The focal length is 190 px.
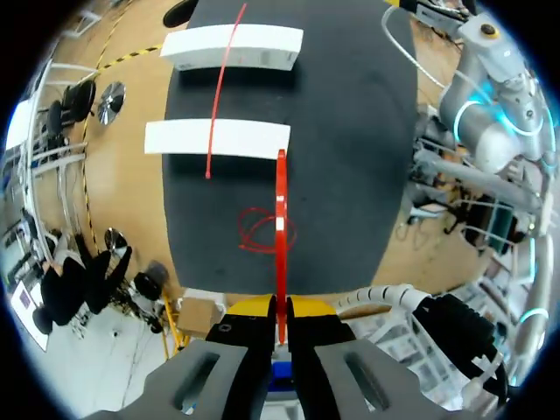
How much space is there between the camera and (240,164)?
41.3 centimetres

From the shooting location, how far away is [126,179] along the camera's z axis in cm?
104.7

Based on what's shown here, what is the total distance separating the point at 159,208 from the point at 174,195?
100.3 cm

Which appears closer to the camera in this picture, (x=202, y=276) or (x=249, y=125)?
(x=249, y=125)

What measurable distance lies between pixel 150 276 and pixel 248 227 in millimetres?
1296

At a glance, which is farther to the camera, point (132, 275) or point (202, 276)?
point (132, 275)

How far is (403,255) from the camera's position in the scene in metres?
1.62

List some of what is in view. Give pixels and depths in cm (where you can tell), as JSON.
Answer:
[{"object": "thin red tape strand", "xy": [218, 87]}, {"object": "black mat", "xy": [351, 157], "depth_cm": 43.5}]

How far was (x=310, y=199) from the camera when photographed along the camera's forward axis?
18.28 inches

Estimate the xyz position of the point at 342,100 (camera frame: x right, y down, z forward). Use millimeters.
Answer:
(143, -286, 376)

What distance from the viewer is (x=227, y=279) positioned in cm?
53.0

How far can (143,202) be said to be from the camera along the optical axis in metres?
1.14

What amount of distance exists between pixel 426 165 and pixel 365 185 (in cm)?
101.9

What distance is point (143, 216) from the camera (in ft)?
3.87

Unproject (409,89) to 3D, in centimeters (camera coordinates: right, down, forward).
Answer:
(38.2, -38.5, 36.6)

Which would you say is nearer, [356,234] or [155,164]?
[356,234]

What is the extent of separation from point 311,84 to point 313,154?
0.18 meters

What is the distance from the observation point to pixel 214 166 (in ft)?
1.33
